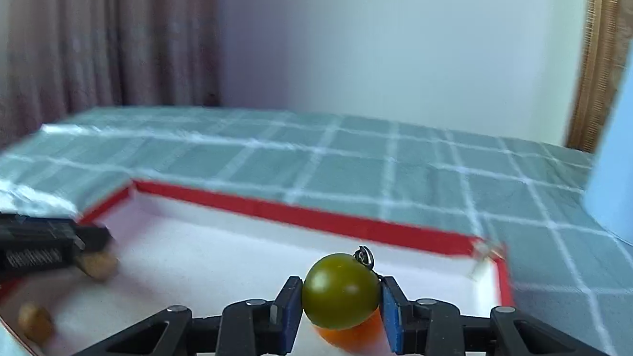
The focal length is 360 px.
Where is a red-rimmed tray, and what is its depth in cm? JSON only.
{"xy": [204, 251], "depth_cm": 26.7}
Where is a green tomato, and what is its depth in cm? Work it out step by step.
Position in the image: (340, 290)
Edges: (341, 253), (341, 329)
Size in the image = 329 − 253 = 76 px
True size ≈ 2.9 cm
Distance from the camera = focal length × true size ÷ size in the image = 360 × 2.9 ÷ 76 = 13.7 cm
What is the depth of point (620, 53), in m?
0.629
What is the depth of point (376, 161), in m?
0.442
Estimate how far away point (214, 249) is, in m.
0.269
